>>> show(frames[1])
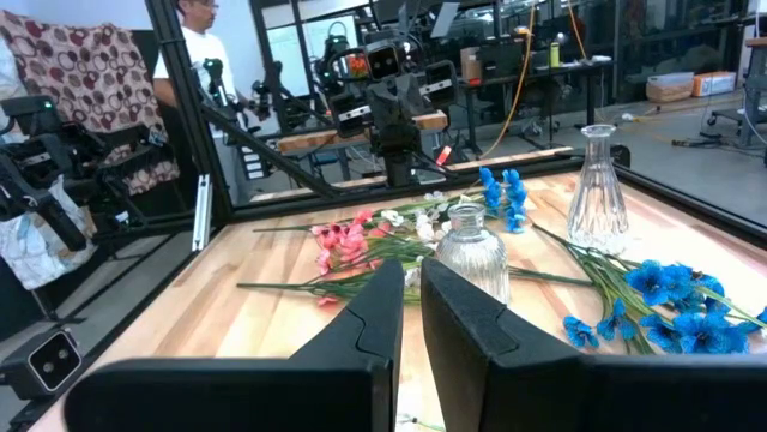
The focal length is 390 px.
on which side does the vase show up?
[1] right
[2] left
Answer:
[1] right
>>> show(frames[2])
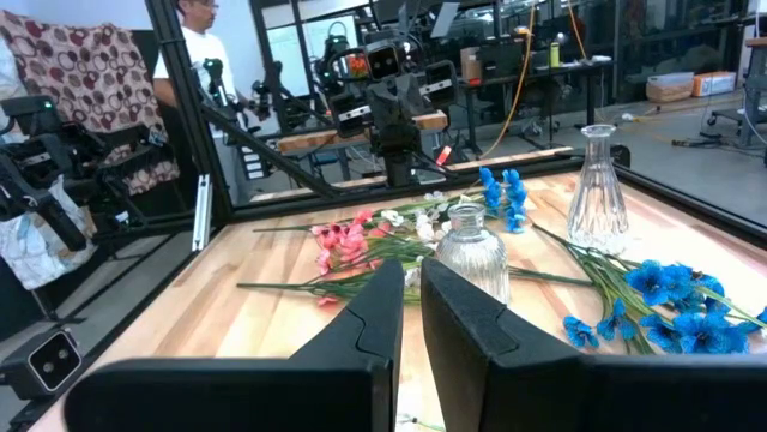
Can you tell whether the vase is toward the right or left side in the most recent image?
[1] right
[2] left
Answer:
[1] right
